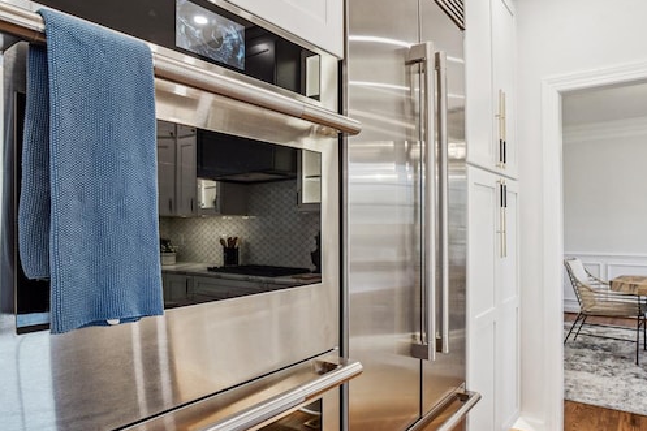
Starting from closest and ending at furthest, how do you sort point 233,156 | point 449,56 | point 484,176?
point 233,156
point 449,56
point 484,176

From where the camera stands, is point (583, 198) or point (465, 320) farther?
point (583, 198)

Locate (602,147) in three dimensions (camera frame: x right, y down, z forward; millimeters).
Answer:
(3972, -961, 6498)

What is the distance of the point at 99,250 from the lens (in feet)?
1.84

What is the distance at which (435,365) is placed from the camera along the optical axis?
157cm

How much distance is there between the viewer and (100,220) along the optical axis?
1.85ft

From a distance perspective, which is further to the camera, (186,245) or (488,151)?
(488,151)

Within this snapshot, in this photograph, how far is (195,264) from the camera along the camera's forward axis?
2.57ft

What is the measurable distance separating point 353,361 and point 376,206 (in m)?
0.43

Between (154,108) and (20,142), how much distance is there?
0.54 feet

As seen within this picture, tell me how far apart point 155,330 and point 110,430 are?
0.15 metres

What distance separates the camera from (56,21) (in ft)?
1.78

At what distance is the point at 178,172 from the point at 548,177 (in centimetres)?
243

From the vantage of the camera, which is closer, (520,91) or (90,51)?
(90,51)

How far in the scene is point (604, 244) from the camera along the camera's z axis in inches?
254

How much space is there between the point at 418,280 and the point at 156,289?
100 centimetres

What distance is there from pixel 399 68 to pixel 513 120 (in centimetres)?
153

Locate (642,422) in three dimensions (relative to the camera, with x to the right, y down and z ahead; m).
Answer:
(2.03, 1.32, 2.84)

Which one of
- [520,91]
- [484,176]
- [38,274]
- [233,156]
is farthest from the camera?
[520,91]

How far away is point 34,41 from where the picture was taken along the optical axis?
532 mm

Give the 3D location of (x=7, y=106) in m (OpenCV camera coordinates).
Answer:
(-0.38, -0.13, 0.57)

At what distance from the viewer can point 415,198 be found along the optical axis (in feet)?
4.82

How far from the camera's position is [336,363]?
103 centimetres
